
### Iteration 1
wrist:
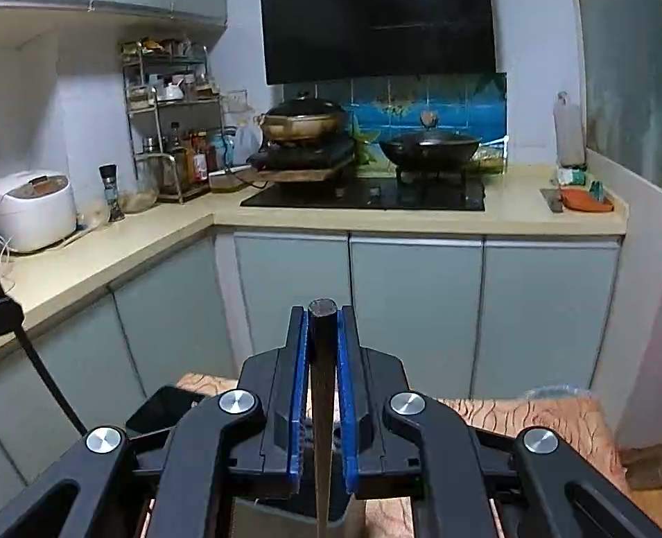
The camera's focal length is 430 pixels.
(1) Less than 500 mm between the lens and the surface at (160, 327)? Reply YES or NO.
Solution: NO
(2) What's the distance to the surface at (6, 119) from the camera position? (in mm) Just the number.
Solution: 1079
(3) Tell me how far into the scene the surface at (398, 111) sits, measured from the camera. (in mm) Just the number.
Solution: 1509
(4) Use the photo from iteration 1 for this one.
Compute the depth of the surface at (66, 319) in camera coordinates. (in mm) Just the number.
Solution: 790

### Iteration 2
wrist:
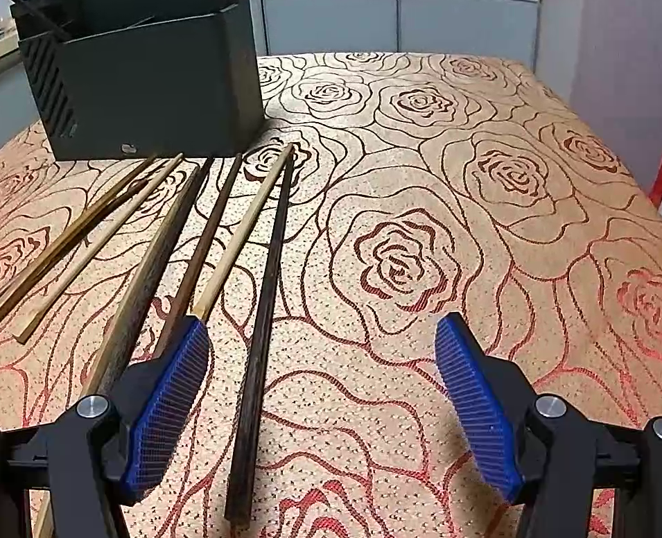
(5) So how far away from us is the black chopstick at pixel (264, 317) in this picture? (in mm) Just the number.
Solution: 193
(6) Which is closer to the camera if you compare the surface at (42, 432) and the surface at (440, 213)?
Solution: surface at (42, 432)
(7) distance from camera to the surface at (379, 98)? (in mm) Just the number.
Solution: 395
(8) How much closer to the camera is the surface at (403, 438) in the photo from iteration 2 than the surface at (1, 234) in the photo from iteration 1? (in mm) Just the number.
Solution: 789
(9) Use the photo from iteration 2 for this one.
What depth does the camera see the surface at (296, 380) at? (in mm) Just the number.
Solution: 172
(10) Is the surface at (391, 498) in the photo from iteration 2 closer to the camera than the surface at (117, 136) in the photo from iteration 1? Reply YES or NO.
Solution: YES
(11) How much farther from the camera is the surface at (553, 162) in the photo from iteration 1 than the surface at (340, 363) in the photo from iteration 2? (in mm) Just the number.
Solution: 1228
